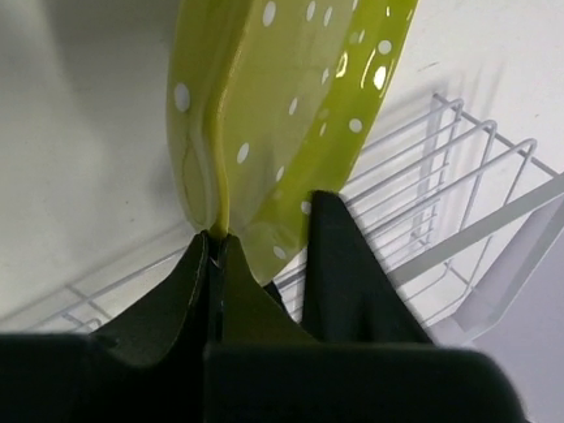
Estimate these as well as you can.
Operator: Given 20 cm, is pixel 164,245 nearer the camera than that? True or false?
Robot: False.
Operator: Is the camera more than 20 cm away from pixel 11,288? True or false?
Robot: True.
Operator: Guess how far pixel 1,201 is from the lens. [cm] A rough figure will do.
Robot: 24 cm.
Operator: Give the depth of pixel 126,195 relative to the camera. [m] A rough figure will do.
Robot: 0.29 m.
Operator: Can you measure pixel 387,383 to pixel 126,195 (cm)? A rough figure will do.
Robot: 27 cm.
